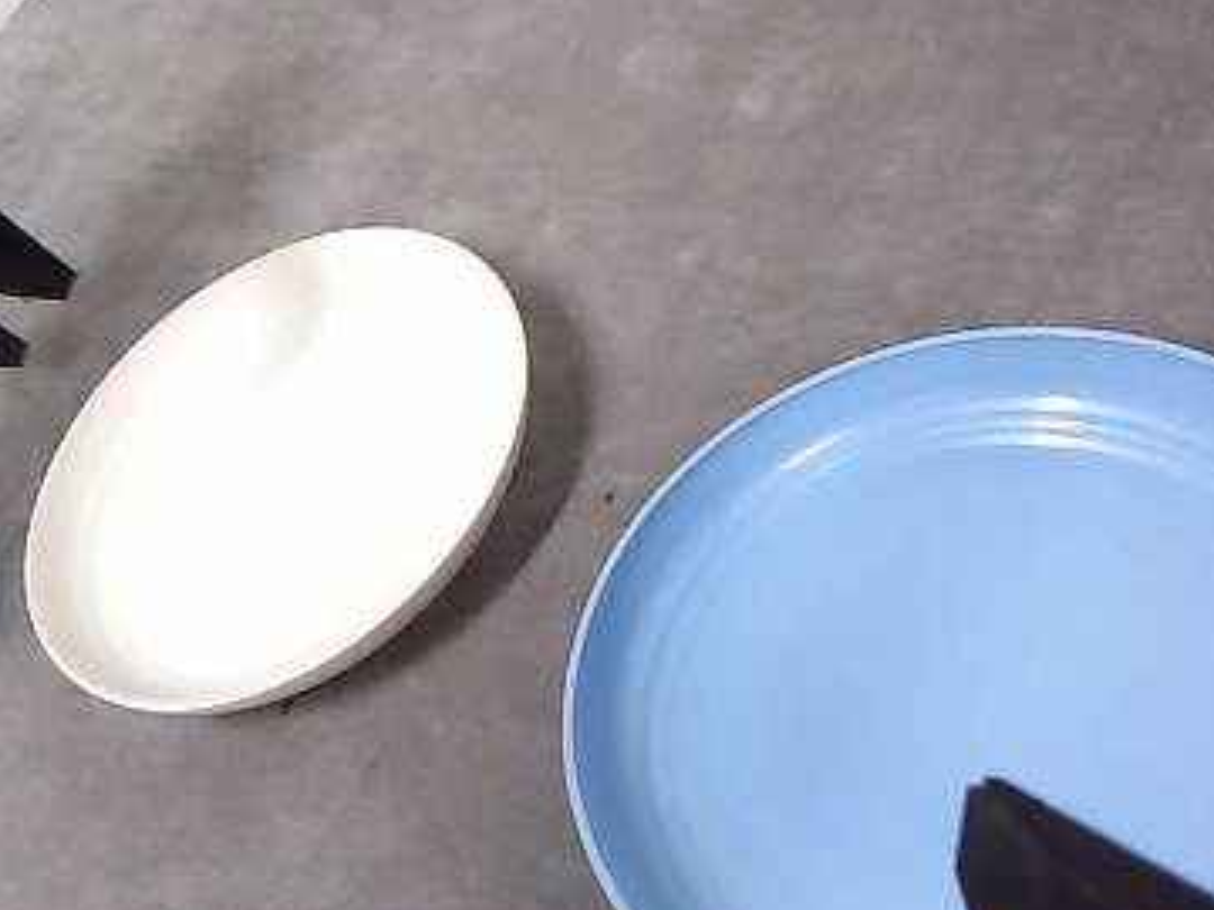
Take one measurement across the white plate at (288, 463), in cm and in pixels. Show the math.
Physical size ≈ 19.3 cm
Edge pixels: (74, 680), (486, 268)
Apparent size = √((486 - 74)² + (680 - 268)²) = 583 px
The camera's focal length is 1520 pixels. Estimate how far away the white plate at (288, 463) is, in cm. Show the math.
Distance = focal length · physical size / apparent size = 1520 · 19.3 / 583 = 50.3 cm
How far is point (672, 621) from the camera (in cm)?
41.7
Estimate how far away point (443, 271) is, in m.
0.53
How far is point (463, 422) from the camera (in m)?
0.50
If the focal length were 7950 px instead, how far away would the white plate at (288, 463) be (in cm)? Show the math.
Distance = focal length · physical size / apparent size = 7950 · 19.3 / 583 = 263.2 cm
